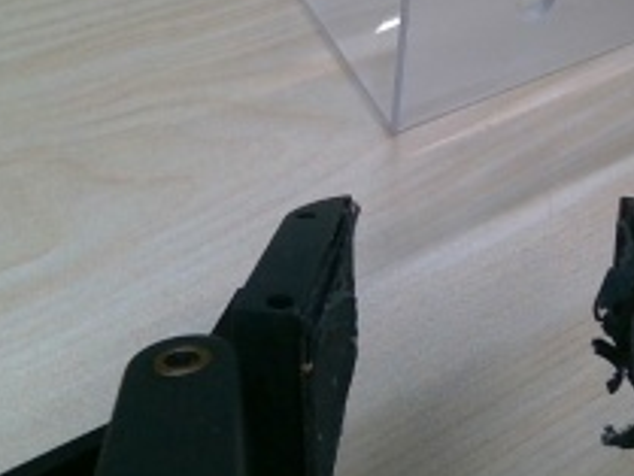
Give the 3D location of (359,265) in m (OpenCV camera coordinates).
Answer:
(0.011, 0.006, 0.157)

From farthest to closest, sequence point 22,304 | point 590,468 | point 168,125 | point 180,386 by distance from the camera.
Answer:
1. point 168,125
2. point 22,304
3. point 590,468
4. point 180,386

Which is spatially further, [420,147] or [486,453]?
[420,147]

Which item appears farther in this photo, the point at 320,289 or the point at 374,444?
the point at 374,444

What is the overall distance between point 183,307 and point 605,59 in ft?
0.46

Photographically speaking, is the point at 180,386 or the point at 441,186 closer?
the point at 180,386

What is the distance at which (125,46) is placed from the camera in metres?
0.20

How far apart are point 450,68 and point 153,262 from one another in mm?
84

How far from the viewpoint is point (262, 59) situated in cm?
19.2

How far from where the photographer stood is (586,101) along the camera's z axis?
18.0 centimetres

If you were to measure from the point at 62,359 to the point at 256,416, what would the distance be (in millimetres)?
85

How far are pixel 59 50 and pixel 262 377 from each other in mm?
151

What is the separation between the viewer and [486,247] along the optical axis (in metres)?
0.16

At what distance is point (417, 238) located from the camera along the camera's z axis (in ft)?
0.53

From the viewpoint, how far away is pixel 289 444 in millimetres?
79

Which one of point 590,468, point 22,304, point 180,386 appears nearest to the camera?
point 180,386

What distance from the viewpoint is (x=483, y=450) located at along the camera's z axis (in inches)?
5.30

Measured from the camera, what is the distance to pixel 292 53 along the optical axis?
193mm

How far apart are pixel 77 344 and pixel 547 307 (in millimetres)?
105

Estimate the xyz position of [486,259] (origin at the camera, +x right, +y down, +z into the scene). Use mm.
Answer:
(42, 5, 157)

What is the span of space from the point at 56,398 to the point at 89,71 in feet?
0.30

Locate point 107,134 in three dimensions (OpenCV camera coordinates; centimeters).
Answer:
(-5.3, -2.7, 18.0)

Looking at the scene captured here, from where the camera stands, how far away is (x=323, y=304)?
3.21 inches
